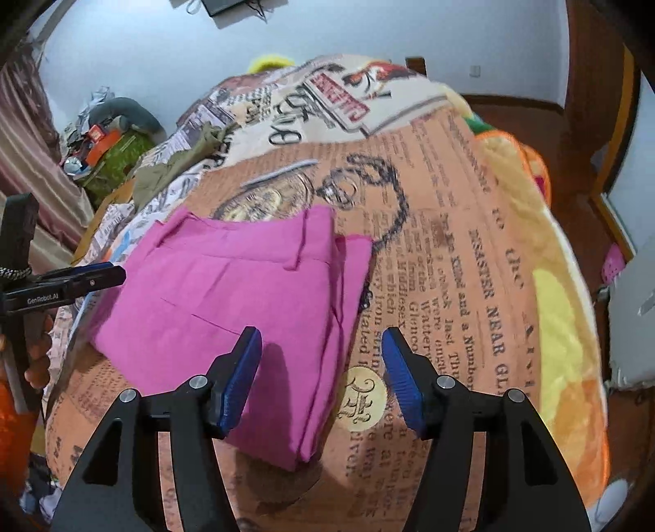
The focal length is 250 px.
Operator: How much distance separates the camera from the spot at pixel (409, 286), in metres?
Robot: 0.176 m
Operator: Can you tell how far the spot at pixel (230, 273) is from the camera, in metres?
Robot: 0.170 m
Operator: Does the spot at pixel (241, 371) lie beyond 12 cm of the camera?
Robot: no
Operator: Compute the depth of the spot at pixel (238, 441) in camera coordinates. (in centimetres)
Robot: 10.4 cm
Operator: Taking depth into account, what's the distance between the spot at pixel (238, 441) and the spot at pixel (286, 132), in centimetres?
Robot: 39.3 cm
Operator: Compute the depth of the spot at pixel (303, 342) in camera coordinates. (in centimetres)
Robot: 13.5 cm
